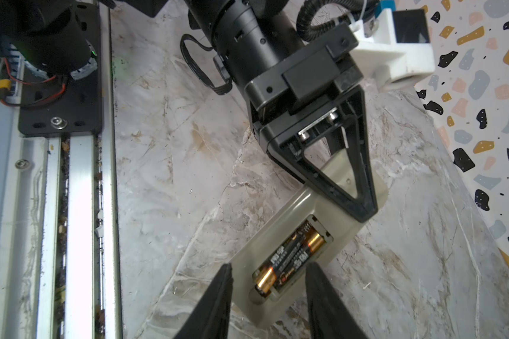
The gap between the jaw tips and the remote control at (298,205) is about 5 centimetres.
